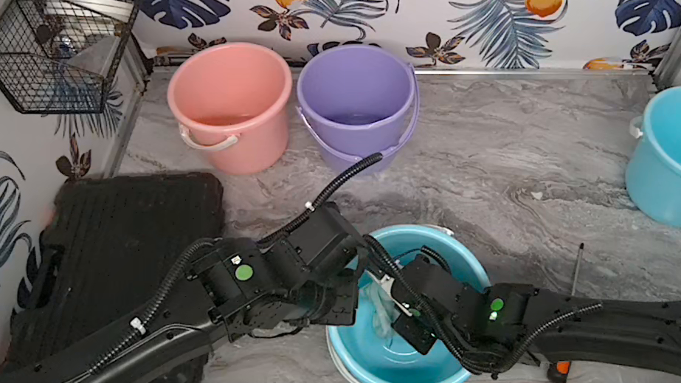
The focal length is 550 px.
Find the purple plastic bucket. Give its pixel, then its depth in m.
(372, 93), 1.100 m
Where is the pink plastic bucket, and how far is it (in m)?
(234, 89), 1.082 m
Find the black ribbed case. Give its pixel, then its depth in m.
(111, 243), 0.893 m
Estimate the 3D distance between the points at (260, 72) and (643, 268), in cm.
76.0
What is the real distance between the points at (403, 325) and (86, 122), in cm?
74.0
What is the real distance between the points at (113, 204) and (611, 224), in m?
0.883
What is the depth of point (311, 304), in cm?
60.3
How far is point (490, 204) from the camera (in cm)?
103.4
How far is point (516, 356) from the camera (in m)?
0.556
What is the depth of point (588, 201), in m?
1.038
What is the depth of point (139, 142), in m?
1.138
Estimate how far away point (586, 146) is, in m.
1.122
